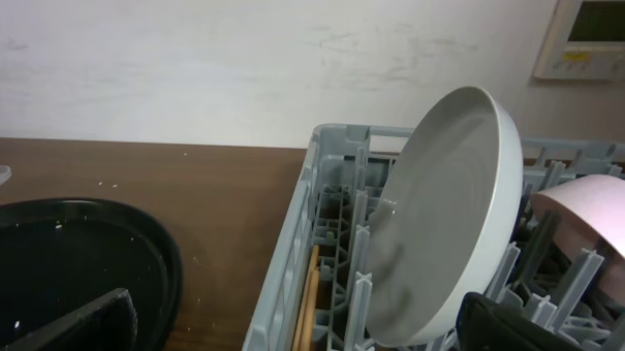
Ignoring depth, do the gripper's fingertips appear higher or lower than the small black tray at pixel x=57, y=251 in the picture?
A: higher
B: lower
B

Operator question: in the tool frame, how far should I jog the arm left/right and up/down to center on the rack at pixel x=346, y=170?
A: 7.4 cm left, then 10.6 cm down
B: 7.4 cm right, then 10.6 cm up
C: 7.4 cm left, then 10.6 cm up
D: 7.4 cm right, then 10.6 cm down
D

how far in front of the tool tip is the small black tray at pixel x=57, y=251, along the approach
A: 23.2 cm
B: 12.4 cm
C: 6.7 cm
A

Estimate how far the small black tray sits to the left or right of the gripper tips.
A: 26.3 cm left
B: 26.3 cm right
A

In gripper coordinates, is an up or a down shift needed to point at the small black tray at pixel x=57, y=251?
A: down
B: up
A

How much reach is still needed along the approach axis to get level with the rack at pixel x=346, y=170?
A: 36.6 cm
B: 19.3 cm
A

